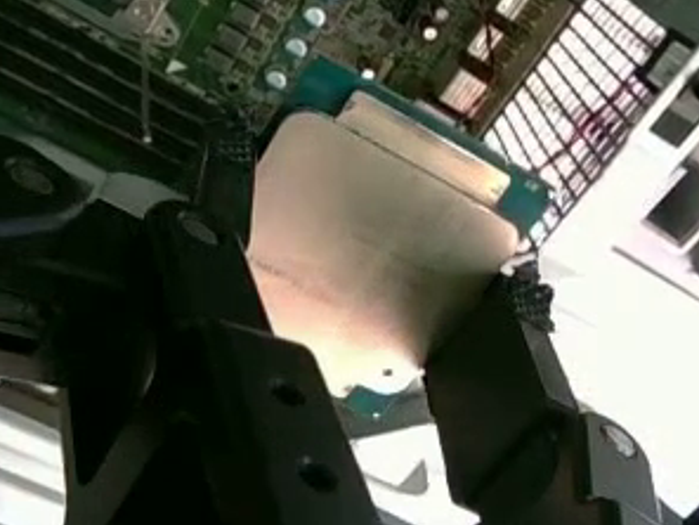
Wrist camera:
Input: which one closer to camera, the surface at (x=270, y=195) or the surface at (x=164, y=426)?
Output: surface at (x=164, y=426)
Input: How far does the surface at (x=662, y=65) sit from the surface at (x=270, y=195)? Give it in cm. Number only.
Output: 14.1
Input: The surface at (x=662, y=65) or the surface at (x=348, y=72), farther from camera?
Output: surface at (x=662, y=65)
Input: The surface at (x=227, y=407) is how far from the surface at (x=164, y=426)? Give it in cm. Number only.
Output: 1.2
